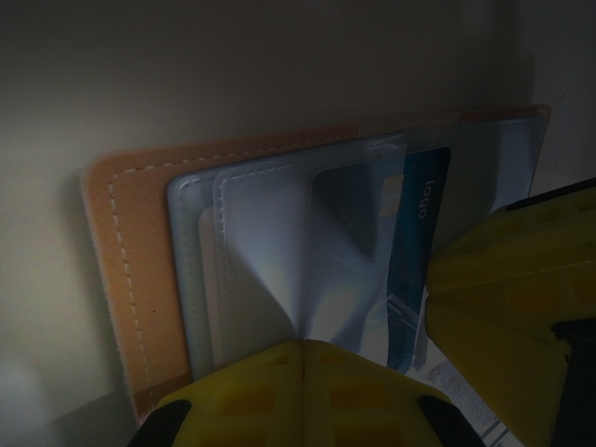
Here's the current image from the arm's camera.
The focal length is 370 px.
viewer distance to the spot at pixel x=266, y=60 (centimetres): 7.2
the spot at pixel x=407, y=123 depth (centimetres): 9.7
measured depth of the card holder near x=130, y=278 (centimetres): 6.5
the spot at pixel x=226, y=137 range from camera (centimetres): 7.2
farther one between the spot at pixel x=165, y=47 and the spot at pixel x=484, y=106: spot at pixel x=484, y=106
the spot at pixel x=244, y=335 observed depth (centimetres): 8.1
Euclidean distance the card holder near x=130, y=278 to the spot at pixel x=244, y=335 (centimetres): 2.8
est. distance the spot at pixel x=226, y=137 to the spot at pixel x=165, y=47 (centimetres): 1.9
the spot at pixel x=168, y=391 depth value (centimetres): 7.7
